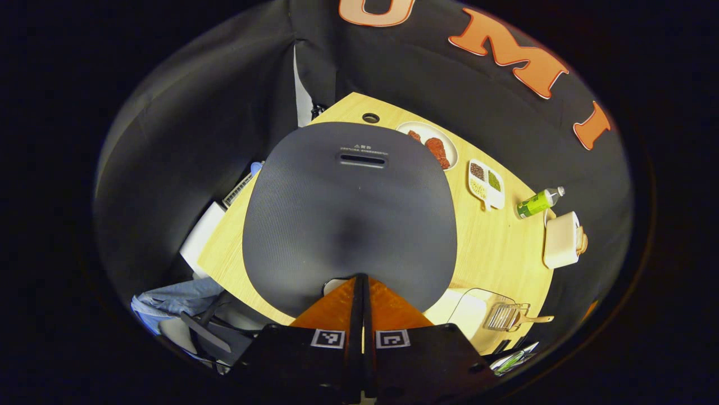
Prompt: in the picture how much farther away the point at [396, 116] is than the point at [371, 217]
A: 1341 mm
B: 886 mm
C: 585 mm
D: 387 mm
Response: D: 387 mm

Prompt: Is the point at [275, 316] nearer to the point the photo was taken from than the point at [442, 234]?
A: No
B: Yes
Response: A: No

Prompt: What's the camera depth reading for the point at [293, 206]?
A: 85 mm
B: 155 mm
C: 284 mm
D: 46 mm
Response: B: 155 mm

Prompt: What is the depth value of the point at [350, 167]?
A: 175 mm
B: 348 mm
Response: A: 175 mm

